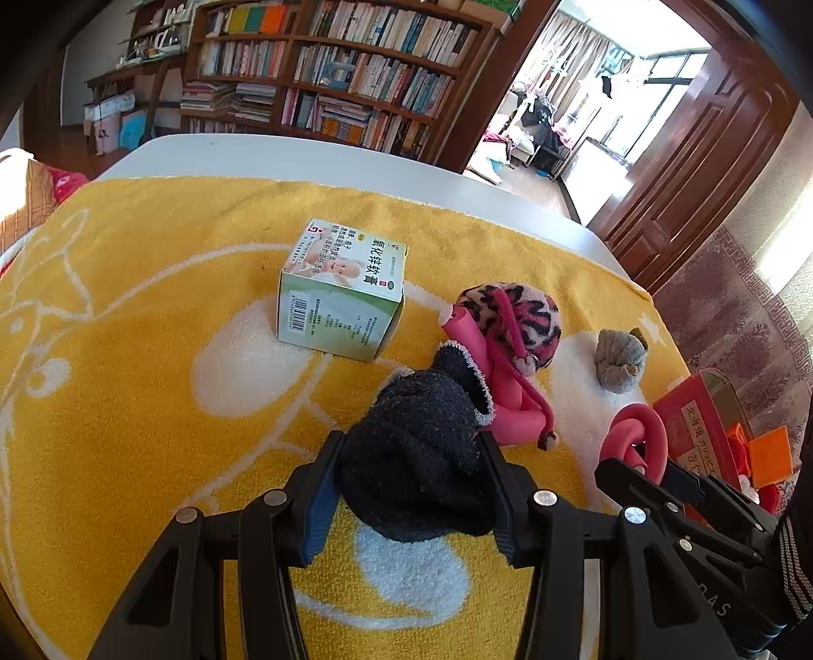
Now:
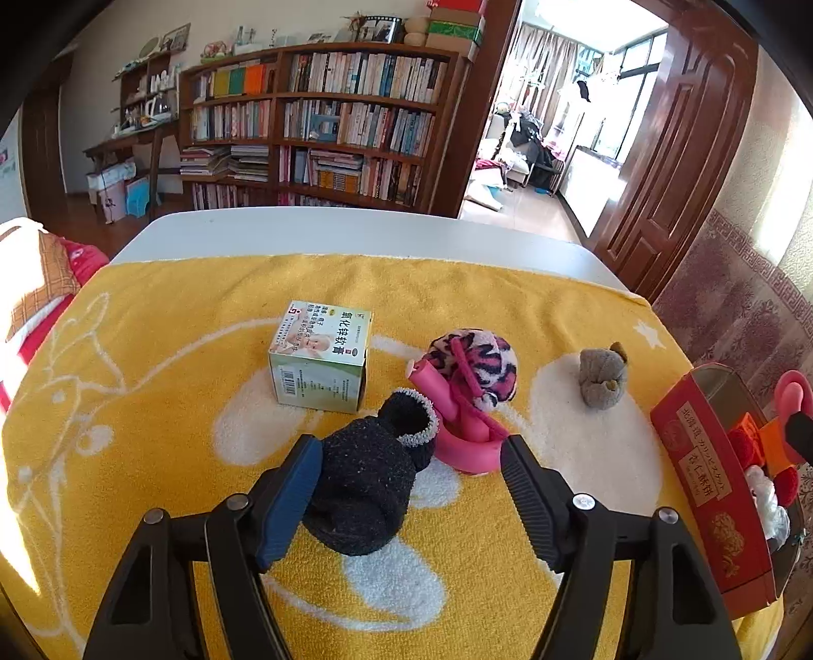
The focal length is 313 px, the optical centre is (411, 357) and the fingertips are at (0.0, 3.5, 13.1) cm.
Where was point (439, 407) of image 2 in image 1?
[478, 364]
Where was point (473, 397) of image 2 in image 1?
[514, 357]
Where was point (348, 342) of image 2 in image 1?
[382, 273]
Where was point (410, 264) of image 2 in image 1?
[429, 211]
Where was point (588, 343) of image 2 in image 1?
[604, 325]
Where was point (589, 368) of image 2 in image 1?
[609, 349]
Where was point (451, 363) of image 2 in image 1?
[488, 318]
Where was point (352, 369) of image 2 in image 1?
[385, 305]
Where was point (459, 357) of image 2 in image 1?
[505, 310]
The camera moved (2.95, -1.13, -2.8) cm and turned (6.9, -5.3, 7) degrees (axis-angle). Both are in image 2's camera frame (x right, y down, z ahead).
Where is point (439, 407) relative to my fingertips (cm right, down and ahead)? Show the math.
Same point in image 1: (478, 364)
Lens distortion: small
Corrected for the turn = (478, 364) rotated by (-6.9, 5.3, -7) degrees = (512, 392)
Disparity in x = 512 − 439 = 73 px
Pixels from centre = 512 − 411 = 101 px
Depth = (focal length × move right − pixels from centre × move ahead) ÷ disparity = (313 × 2.95 − 101 × (-2.8)) ÷ 73 = (923.35 − (-282.8)) ÷ 73 = 1206.15 ÷ 73 = 16.5 cm
Right of the camera = (x − centre x) × depth ÷ focal length = (439 − 411) × 16.5 ÷ 313 = 1.5 cm
Down from the camera = (y − centre y) × depth ÷ focal length = (407 − 357) × 16.5 ÷ 313 = 2.6 cm
From the fingertips = (right, down, depth) − fingertips = (1.5, 2.6, 16.5) − (0.0, 3.5, 13.1) = (1.5, -0.9, 3.4) cm
If I closed now, would that point be between the fingertips? no
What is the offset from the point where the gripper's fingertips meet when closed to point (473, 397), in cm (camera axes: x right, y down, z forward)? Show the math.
Same point in image 1: (514, 357)
Lens distortion: small
Corrected for the turn = (514, 357) rotated by (-6.9, 5.3, -7) degrees = (549, 381)
Disparity in x = 549 − 473 = 76 px
Pixels from centre = 549 − 411 = 138 px
Depth = (focal length × move right − pixels from centre × move ahead) ÷ disparity = (313 × 2.95 − 138 × (-2.8)) ÷ 76 = (923.35 − (-386.4)) ÷ 76 = 1309.75 ÷ 76 = 17.2 cm
Right of the camera = (x − centre x) × depth ÷ focal length = (473 − 411) × 17.2 ÷ 313 = 3.4 cm
Down from the camera = (y − centre y) × depth ÷ focal length = (397 − 357) × 17.2 ÷ 313 = 2.2 cm
From the fingertips = (right, down, depth) − fingertips = (3.4, 2.2, 17.2) − (0.0, 3.5, 13.1) = (3.4, -1.3, 4.1) cm
If I closed now, would that point be between the fingertips? no
